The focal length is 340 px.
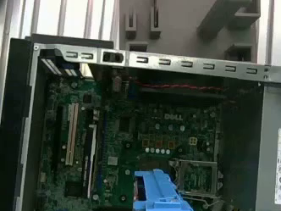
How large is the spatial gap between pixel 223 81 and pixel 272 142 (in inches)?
3.18

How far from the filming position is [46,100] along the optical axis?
18.52 inches

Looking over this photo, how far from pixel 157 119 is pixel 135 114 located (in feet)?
0.105

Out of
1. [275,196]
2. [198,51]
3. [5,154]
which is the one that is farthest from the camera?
[198,51]

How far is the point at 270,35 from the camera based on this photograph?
20.82 inches

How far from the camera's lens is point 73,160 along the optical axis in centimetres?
46.6

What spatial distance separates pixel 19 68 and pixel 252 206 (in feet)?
0.892

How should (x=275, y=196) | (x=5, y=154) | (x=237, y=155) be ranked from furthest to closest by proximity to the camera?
(x=237, y=155) → (x=275, y=196) → (x=5, y=154)

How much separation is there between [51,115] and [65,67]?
133 mm

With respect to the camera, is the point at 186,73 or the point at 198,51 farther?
the point at 198,51

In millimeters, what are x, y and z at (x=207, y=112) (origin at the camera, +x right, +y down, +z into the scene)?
(96, 11, 485)

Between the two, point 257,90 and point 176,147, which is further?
point 176,147

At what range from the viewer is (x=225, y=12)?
414 millimetres

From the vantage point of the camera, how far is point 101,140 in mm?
461

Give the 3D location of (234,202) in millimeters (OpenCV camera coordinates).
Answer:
(113, 117, 399)

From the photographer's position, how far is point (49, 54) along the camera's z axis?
1.123 feet

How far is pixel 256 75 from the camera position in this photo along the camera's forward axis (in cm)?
33.8

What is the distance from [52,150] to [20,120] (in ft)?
0.508

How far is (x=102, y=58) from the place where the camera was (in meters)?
0.329

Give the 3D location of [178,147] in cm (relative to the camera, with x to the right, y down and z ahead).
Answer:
(5.5, 5.9, 47.7)

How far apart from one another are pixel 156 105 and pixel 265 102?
0.556ft

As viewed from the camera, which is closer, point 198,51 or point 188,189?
point 188,189

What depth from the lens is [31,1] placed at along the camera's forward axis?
0.513 meters
